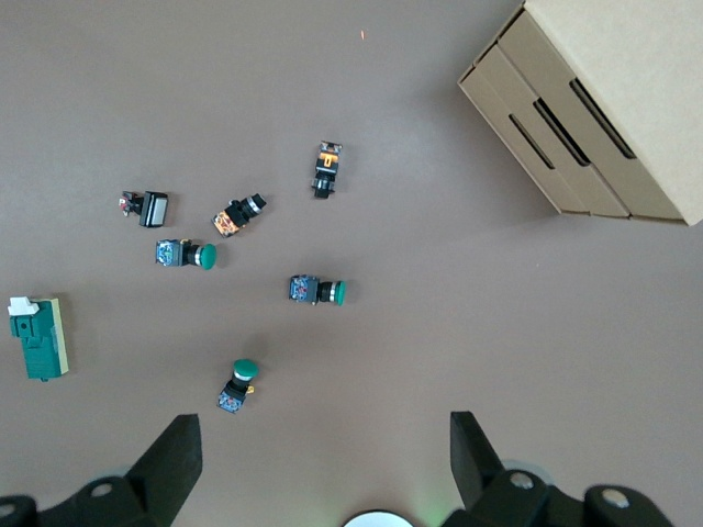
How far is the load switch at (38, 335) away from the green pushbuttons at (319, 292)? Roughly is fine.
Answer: ~42 cm
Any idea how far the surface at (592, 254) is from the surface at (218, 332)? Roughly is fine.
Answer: Roughly 58 cm.
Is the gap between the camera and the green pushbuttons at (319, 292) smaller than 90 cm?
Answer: Yes.
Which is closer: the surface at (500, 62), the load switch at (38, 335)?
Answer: I'd say the surface at (500, 62).
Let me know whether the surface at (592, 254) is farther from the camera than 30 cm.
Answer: Yes.
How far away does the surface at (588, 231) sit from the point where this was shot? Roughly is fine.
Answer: The surface at (588, 231) sits about 62 cm away.
